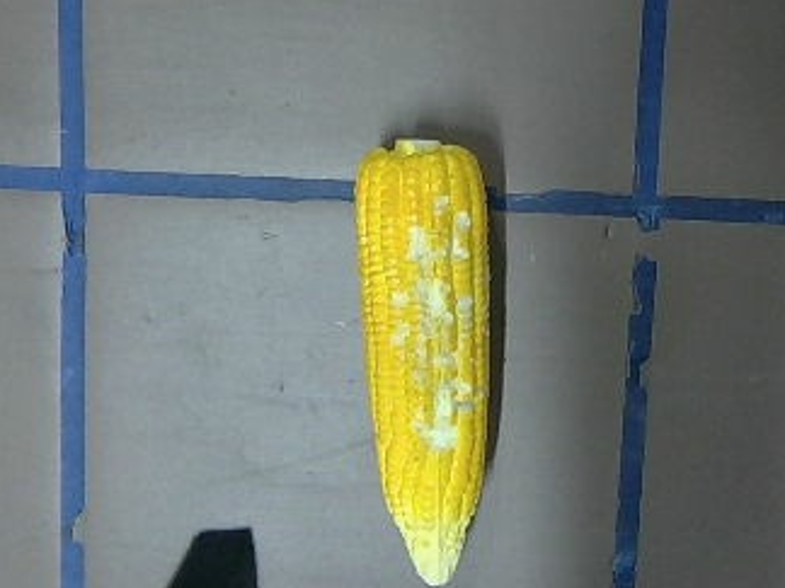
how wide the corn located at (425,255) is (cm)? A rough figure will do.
~5 centimetres.

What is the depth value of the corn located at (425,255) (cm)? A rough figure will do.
~42 centimetres.

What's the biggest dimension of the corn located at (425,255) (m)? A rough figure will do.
~0.18 metres.

